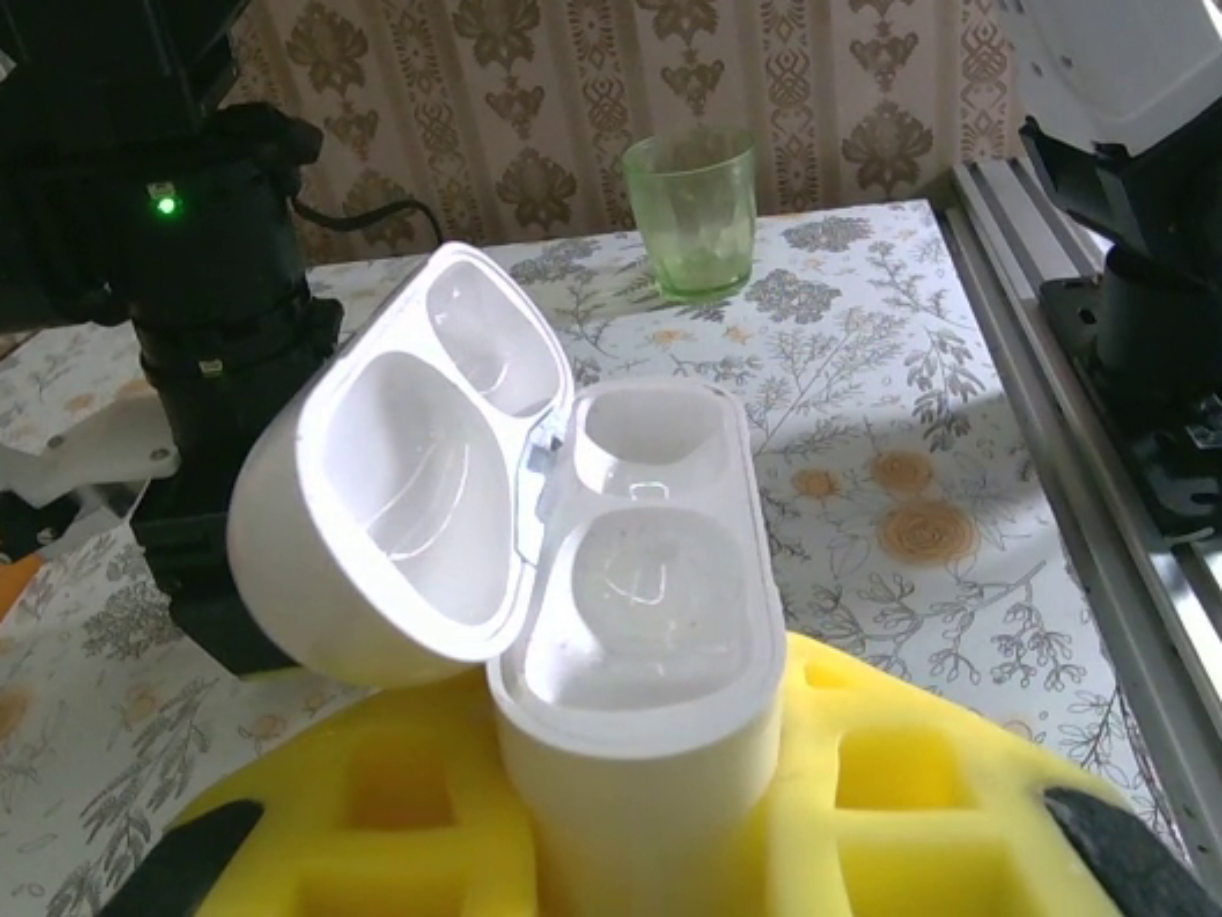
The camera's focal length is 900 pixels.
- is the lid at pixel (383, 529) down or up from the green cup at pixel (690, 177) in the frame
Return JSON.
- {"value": "down"}
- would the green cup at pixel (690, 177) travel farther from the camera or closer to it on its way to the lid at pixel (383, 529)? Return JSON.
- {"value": "closer"}
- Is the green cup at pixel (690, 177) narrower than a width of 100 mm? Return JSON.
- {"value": true}
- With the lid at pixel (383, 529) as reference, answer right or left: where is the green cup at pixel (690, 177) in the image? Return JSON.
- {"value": "right"}
